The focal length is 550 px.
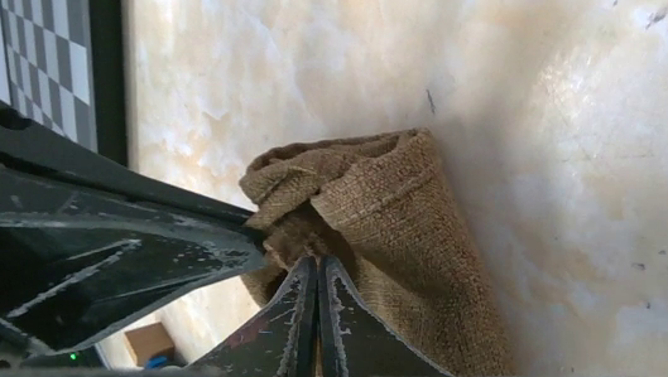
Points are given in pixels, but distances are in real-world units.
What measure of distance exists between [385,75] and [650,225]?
0.083m

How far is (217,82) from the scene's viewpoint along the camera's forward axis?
247mm

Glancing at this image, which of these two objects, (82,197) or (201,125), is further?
(201,125)

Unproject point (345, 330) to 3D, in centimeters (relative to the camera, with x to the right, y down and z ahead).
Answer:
(0.2, 2.4, 9.2)

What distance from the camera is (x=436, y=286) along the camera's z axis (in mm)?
140

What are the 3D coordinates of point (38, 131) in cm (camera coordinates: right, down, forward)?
(-8.4, -1.6, 15.5)

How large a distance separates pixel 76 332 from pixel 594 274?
15.2 cm

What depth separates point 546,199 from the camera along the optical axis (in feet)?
0.420

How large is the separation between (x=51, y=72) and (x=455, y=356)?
388 millimetres

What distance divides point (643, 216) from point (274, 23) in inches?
5.67

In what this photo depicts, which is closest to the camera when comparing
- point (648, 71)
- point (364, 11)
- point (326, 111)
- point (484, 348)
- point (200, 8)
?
point (648, 71)

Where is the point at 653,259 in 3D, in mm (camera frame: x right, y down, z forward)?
(65, 14, 111)

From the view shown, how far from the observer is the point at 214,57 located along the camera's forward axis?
246 millimetres

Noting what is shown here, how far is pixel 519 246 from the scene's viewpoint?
13.5cm

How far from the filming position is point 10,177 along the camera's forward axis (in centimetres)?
14.3

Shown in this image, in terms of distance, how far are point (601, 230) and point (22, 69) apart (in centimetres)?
52.7

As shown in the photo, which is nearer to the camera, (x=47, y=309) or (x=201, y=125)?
(x=47, y=309)

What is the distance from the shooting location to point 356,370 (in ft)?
0.248

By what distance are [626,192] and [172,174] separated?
24.7 cm

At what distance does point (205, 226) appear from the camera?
152 mm

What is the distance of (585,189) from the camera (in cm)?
12.0

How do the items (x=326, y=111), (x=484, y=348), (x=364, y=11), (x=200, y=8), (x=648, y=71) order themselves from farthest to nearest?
(x=200, y=8) > (x=326, y=111) > (x=364, y=11) > (x=484, y=348) > (x=648, y=71)

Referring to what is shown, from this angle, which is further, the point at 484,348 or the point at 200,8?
the point at 200,8
